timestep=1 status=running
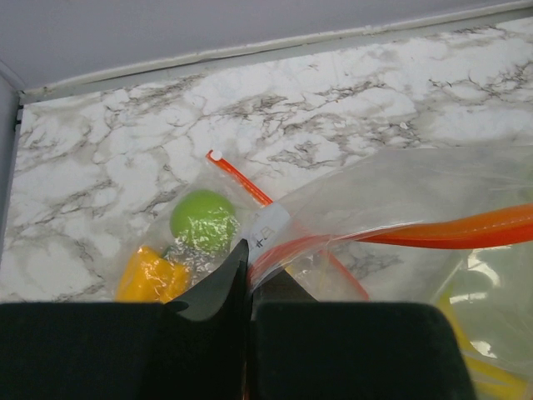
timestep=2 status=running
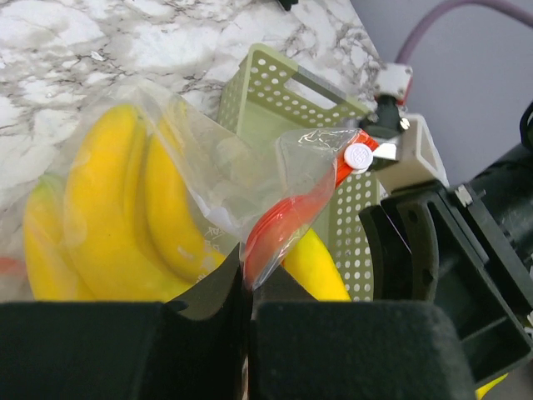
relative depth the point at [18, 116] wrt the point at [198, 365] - 235 millimetres
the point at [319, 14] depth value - 565 millimetres
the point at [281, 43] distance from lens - 495 millimetres
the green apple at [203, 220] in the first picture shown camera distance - 363 millimetres
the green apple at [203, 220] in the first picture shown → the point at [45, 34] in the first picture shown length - 385 millimetres
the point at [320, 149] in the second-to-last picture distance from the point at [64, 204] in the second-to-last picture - 379 millimetres
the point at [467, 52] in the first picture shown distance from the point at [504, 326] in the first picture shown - 371 millimetres
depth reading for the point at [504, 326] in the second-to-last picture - 349 millimetres
